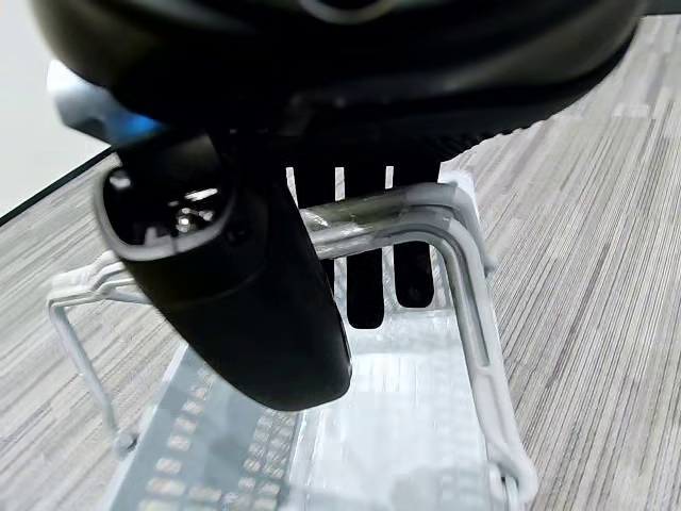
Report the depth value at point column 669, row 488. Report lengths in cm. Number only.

45.7

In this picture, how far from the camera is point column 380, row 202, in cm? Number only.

8.1

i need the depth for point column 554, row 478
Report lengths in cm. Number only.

51.0

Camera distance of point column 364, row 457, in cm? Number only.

35.9

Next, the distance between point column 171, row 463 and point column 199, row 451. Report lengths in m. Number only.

0.025

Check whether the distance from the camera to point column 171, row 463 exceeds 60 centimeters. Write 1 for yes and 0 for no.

0

